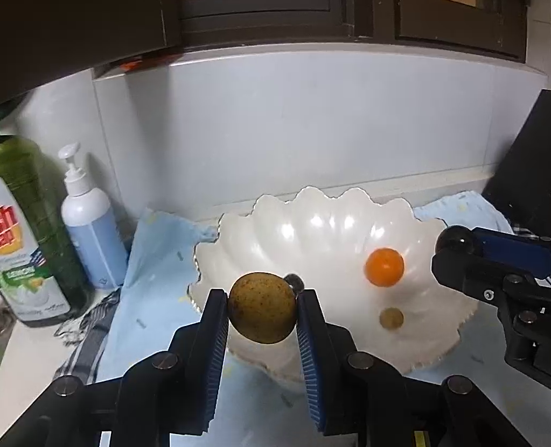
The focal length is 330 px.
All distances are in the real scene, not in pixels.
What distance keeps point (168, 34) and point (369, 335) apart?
36.8cm

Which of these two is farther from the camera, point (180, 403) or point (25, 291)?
point (25, 291)

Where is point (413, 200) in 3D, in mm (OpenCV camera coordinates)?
(216, -35, 484)

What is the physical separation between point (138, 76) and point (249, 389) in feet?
1.100

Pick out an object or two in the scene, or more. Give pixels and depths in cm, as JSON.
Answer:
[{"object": "brown speckled round fruit", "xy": [262, 314], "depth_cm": 11.1}, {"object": "blue pump bottle", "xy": [92, 226], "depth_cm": 31.4}, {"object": "white scalloped bowl", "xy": [320, 220], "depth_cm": 42.2}, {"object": "green dish soap bottle", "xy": [13, 236], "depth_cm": 25.2}]

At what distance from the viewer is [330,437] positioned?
223mm

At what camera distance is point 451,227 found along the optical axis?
0.156 metres

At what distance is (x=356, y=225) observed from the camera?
0.413 meters

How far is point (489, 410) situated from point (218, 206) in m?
0.396

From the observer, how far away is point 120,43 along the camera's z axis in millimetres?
191

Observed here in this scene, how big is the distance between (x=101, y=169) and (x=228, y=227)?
171 mm

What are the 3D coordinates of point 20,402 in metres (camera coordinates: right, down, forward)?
(-0.259, 0.188, 0.226)

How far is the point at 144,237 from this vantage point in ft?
1.260

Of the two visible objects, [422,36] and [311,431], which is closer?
[311,431]

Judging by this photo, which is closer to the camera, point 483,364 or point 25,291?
point 483,364

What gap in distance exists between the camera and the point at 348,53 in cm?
35.7

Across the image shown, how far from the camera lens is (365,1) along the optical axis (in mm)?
399

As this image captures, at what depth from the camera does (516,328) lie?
8.2 centimetres
